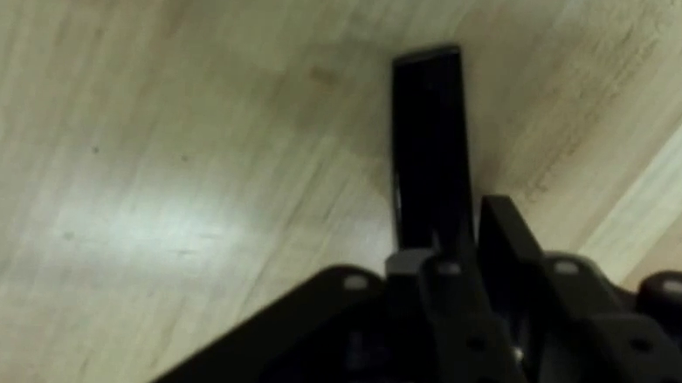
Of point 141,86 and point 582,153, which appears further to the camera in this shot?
point 582,153

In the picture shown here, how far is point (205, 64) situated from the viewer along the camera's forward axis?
0.134 metres

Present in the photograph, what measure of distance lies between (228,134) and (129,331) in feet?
0.210

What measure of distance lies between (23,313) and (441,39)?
0.120m

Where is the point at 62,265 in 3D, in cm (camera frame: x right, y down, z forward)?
(-6.6, 1.8, 15.4)

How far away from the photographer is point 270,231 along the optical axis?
0.535 feet

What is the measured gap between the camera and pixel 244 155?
5.85 inches

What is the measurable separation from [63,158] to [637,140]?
14.6 centimetres

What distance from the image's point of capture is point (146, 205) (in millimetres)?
150

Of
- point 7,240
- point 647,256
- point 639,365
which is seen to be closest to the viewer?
point 639,365

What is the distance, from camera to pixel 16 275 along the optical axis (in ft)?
0.502

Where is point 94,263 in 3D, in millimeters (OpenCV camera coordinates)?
(-59, 17, 156)

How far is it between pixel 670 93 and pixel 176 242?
0.134m

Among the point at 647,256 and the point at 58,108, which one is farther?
the point at 647,256

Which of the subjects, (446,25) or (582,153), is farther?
(582,153)

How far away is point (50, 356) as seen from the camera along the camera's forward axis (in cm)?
16.9

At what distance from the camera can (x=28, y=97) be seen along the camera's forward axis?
0.425 feet

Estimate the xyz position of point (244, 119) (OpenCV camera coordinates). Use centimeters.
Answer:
(-2.1, -1.6, 14.3)

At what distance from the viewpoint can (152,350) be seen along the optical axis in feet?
0.580

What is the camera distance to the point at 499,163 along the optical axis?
0.551 feet

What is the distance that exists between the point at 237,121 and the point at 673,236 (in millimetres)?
145

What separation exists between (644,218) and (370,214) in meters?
0.089

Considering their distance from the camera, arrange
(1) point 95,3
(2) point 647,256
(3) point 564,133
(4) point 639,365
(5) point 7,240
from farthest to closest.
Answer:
(2) point 647,256, (3) point 564,133, (5) point 7,240, (1) point 95,3, (4) point 639,365
